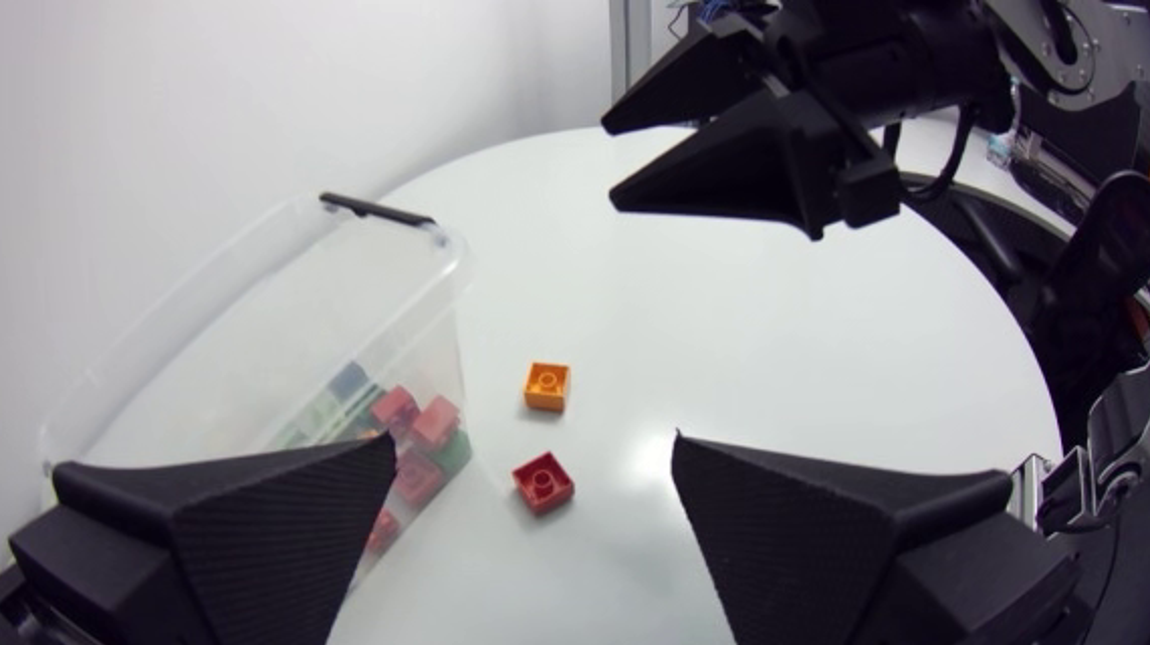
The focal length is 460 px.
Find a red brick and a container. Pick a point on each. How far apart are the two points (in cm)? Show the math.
Red brick: at (545, 480), depth ≈ 30.9 cm
Container: at (289, 303), depth ≈ 31.9 cm
Offset in the image plane ≈ 23.5 cm
Depth offset = 31.9 − 30.9 = 1.0 cm
Distance = √(offset in the image plane² + depth offset²) = √(23.5² + 1.0²) = 23.5 cm
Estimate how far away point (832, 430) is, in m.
0.314
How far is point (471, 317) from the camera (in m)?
0.450
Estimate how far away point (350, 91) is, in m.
0.554
